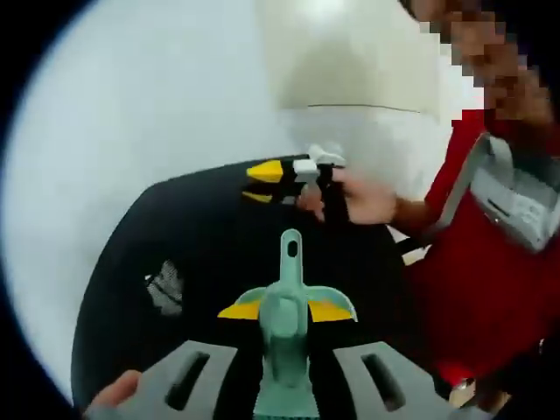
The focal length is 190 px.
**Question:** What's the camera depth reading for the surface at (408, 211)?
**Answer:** 298 millimetres

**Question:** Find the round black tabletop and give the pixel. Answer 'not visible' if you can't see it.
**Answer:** (201, 227)

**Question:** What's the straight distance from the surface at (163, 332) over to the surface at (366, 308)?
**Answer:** 281 millimetres

